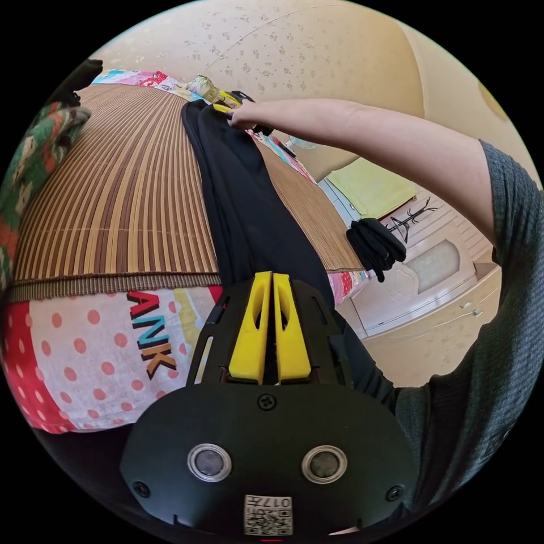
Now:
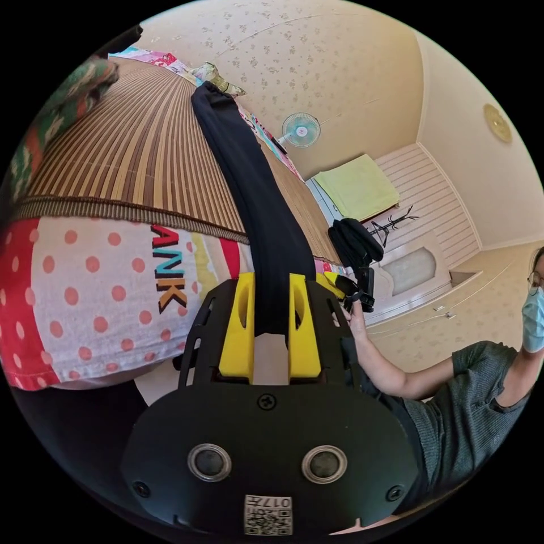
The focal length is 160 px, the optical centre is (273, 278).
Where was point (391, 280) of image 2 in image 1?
[416, 277]
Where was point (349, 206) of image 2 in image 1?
[366, 204]
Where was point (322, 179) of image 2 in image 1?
[336, 179]
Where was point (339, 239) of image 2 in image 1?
[359, 242]
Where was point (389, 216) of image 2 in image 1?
[408, 210]
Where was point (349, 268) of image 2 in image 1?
[372, 271]
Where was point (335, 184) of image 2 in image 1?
[349, 182]
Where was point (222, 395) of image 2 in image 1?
on the gripper
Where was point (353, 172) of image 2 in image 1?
[366, 168]
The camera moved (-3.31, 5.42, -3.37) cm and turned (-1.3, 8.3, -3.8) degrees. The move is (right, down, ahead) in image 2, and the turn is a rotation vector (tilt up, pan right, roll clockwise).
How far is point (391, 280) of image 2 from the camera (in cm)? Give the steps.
Match in image 1: (416, 277)
Lens distortion: too large to triangulate
Depth by eye ≈ 257.2 cm
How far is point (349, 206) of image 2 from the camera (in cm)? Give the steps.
Match in image 1: (366, 204)
Lens distortion: too large to triangulate
Depth by eye ≈ 251.9 cm
